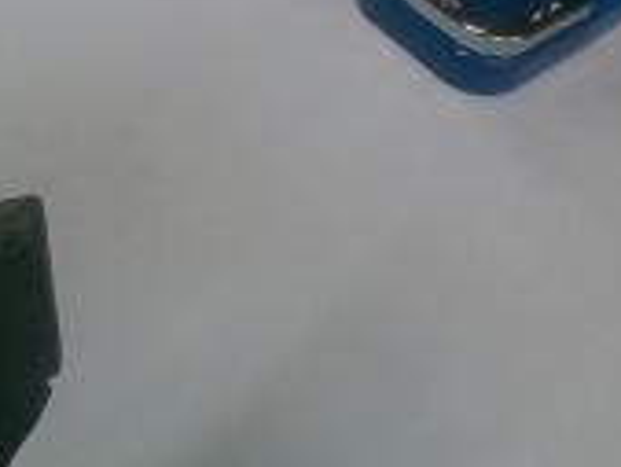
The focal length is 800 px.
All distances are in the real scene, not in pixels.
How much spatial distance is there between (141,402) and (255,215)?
2.01 inches

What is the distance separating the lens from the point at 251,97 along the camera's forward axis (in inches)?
8.19

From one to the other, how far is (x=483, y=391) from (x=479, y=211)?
48 millimetres

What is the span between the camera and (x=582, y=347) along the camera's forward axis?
17.6 cm

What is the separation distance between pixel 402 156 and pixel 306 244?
0.04m

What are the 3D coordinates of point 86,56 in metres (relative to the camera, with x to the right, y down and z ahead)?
(-0.059, -0.046, 0.208)

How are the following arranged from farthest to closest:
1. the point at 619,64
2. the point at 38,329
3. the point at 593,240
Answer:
the point at 619,64 > the point at 593,240 > the point at 38,329

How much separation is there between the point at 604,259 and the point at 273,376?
0.286 ft

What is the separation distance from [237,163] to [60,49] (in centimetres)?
5.9

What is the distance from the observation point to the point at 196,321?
0.17m

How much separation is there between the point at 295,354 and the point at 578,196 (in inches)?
3.50

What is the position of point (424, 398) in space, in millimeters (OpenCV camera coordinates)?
(23, 33, 163)

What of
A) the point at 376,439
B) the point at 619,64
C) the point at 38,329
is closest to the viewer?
the point at 38,329

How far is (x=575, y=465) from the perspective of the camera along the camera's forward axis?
0.523 ft

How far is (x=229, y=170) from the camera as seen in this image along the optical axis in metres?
0.19

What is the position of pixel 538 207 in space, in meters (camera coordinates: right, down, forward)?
(0.058, -0.007, 0.199)

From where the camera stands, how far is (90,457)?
0.482 feet

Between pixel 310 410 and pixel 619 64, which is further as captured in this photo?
pixel 619 64

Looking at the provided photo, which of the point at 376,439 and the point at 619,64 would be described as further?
the point at 619,64

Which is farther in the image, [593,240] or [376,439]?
[593,240]

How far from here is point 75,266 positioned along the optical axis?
17.0 centimetres

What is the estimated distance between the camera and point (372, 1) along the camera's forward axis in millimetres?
230

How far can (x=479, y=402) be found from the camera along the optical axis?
0.540 ft
